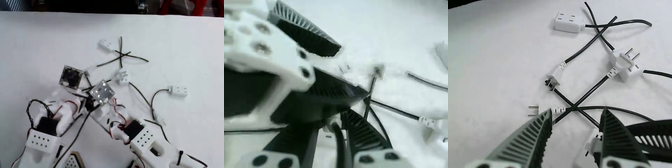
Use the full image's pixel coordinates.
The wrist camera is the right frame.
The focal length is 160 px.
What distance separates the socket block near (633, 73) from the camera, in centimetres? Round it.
23 centimetres or so.
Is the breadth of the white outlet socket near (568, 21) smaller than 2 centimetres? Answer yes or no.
no
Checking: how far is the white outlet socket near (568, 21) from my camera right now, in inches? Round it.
11 inches from the camera.
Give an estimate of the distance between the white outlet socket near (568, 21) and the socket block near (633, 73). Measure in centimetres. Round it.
Somewhere around 15 centimetres.
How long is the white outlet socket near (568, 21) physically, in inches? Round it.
It's 2 inches long.
